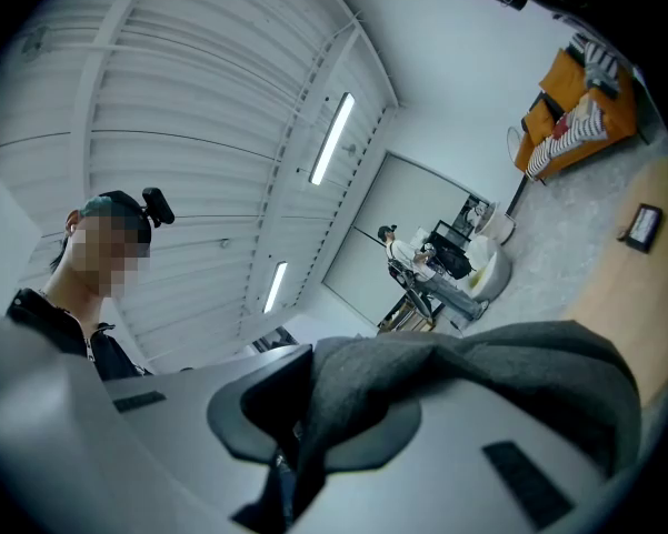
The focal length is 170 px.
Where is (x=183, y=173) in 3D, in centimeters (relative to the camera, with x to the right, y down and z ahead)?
(-123.7, -78.5, 98.3)

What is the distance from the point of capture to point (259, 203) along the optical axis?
1.84 meters

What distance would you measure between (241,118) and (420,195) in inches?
118.33

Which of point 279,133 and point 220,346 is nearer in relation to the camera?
point 279,133

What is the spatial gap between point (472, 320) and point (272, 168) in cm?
293.9

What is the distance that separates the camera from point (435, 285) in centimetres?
175.1

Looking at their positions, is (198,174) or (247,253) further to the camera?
(247,253)

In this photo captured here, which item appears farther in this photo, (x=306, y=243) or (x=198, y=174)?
(x=306, y=243)

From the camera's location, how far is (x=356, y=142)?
8.192 ft

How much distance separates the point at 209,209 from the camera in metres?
1.37

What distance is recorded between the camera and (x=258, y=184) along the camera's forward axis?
1.67 metres

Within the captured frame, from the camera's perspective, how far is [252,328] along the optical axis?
3.51 m

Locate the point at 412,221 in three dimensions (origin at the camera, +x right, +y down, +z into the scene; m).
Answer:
(1.512, -0.864, 3.017)

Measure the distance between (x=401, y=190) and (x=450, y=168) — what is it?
0.97 metres

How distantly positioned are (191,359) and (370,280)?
13.131ft

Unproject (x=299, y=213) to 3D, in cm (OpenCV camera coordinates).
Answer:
(-54.2, -84.9, 255.9)

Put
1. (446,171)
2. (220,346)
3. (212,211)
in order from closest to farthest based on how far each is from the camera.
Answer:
(212,211), (446,171), (220,346)

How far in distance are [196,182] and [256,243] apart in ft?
3.80

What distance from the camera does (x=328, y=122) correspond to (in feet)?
5.93

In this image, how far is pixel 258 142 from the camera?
134.4cm

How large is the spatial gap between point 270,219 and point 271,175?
53.0 centimetres

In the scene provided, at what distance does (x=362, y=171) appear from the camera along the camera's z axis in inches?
119.74

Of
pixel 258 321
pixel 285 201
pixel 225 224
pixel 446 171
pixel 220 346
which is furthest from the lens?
pixel 258 321
